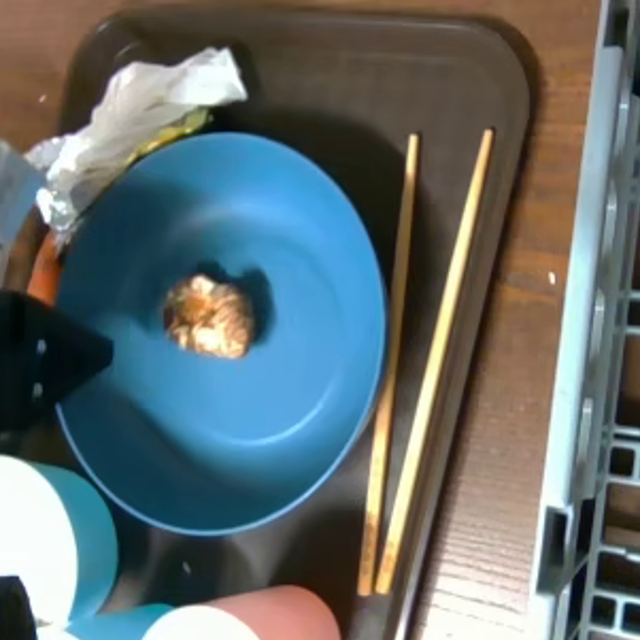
The brown food scrap has a width of 39 mm.
The depth of the brown food scrap is 369 mm.
The 3D distance between the black tray near (x=356, y=77) and the brown food scrap near (x=211, y=320) comes to 154 mm.
